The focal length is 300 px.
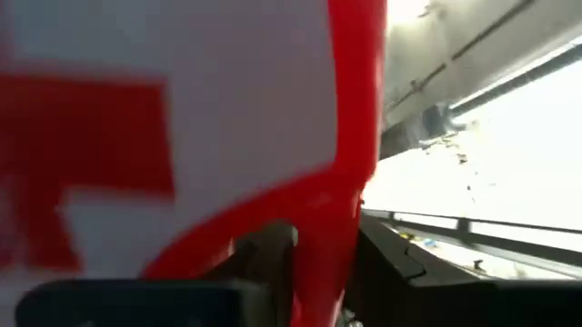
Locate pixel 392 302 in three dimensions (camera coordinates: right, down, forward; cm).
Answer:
(2.2, 3.0, 6.5)

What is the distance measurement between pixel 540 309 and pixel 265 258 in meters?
0.048

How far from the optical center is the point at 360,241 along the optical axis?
0.274 ft

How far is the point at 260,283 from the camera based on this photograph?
0.056 m

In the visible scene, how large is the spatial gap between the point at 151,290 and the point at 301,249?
5.7 centimetres

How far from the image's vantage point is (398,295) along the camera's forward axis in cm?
6.2

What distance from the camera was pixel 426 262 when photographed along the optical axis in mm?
65

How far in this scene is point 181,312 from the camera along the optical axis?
0.118 feet

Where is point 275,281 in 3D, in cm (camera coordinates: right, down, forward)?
(-0.4, 2.4, 6.0)

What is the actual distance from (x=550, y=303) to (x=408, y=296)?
2.6cm

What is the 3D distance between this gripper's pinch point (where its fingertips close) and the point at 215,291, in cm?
7.7

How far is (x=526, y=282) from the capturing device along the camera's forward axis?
0.115ft

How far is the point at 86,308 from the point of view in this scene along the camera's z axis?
0.117ft

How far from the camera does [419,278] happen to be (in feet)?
0.189

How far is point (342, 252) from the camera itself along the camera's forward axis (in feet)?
0.291

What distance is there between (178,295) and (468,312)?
0.129 ft

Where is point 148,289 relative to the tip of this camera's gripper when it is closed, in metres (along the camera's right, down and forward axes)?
(-0.027, -0.004, -0.075)

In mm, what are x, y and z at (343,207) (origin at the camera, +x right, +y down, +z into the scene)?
(14, 12, 85)

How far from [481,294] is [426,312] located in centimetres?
1.6
